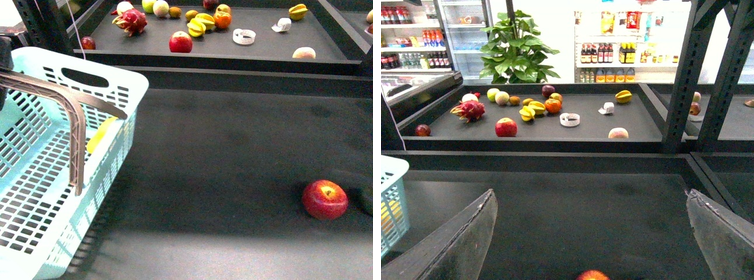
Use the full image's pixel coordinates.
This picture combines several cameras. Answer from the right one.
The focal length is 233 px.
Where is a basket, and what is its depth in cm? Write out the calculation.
Location: (390, 199)
Edges: (395, 157), (395, 244)
Size in the image = 244 - 157 = 87 px
Real size ≈ 19.1 cm
Depth = focal length · real size / size in the image = 233 · 19.1 / 87 = 51.2 cm
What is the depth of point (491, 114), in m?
1.278
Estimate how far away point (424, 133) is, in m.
1.025
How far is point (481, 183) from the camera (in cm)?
77.9
